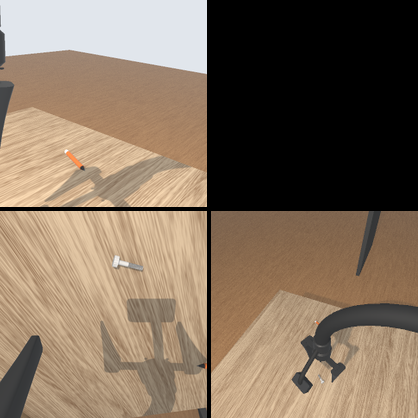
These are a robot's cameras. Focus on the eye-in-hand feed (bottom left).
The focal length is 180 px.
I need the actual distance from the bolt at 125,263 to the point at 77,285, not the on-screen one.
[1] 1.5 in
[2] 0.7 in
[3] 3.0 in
3
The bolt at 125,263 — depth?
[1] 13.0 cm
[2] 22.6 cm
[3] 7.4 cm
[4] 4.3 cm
2
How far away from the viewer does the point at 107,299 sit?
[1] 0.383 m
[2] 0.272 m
2
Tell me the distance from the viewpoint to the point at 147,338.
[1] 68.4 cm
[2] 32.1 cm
2
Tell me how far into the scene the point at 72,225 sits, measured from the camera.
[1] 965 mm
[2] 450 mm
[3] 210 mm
3
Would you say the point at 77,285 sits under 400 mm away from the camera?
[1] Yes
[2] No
1
